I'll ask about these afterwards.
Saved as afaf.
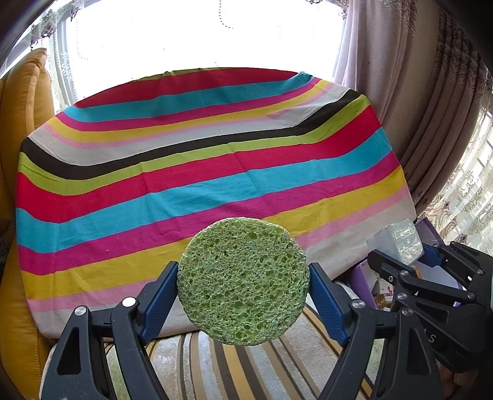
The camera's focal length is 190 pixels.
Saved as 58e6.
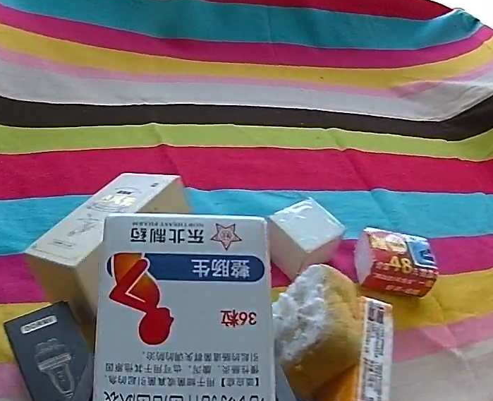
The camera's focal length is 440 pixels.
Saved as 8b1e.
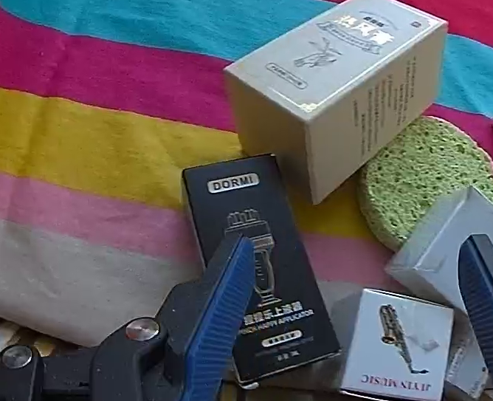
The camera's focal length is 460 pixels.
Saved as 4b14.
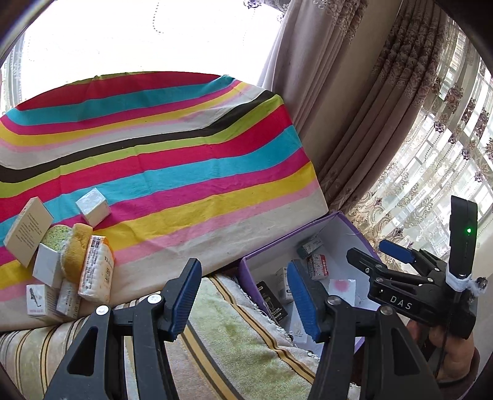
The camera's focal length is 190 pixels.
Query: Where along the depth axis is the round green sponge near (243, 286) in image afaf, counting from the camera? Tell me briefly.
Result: 9.9 cm or so.
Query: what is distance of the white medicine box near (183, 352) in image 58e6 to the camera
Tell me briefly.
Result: Roughly 8.9 cm from the viewpoint.
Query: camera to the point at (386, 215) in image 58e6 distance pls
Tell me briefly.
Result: I'd say 38.2 cm.
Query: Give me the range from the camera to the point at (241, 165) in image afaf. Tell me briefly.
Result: It's 35.4 cm away.
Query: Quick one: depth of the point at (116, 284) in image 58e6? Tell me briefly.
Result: 9.2 cm or so.
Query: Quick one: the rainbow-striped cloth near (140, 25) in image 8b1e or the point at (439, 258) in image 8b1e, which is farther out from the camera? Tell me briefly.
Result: The more distant is the rainbow-striped cloth near (140, 25) in image 8b1e.
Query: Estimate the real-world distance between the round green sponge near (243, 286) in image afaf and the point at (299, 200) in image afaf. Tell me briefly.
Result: Close to 23.5 cm.
